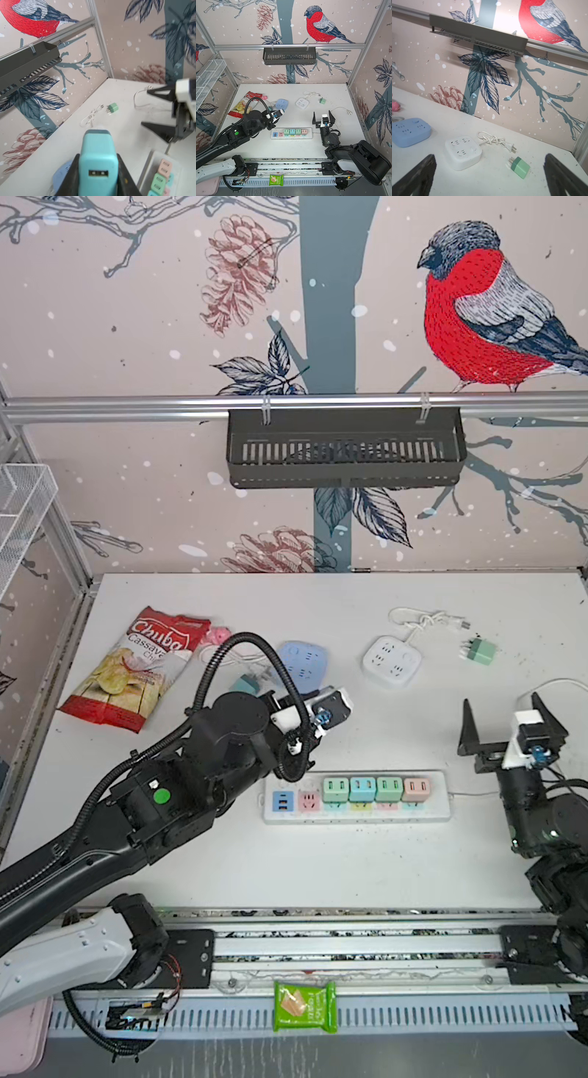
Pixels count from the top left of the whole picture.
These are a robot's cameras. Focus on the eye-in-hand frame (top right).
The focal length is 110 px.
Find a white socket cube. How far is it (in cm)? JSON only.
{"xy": [463, 152], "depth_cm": 32.0}
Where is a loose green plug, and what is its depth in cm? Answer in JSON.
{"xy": [520, 167], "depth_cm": 33.2}
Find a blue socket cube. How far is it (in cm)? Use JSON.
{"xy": [409, 131], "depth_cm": 33.2}
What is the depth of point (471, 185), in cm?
27.1
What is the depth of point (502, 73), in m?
0.588
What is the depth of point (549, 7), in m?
0.498
